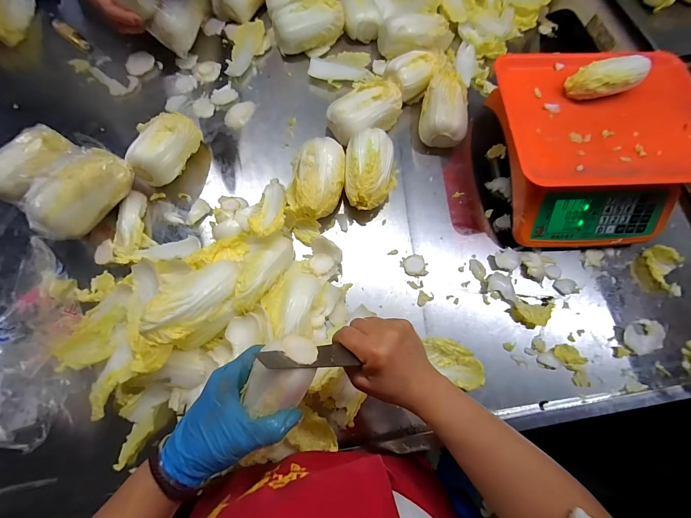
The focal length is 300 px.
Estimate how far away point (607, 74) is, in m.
0.417
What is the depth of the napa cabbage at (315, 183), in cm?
48.7
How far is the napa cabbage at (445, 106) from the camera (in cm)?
53.6
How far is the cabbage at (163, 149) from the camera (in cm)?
49.4
